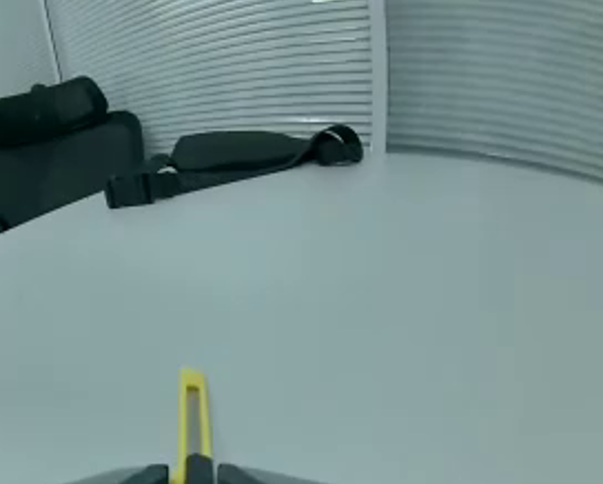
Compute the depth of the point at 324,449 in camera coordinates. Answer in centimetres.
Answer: Depth: 11.8 centimetres.
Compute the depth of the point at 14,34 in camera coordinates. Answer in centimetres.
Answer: Depth: 96.6 centimetres.
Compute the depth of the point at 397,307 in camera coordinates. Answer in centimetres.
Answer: Depth: 21.3 centimetres.
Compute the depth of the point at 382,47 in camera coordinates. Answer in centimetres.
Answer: Depth: 68.2 centimetres.
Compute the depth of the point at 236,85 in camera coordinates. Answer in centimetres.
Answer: Depth: 82.9 centimetres.
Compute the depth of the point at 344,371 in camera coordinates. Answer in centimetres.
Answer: Depth: 15.9 centimetres.
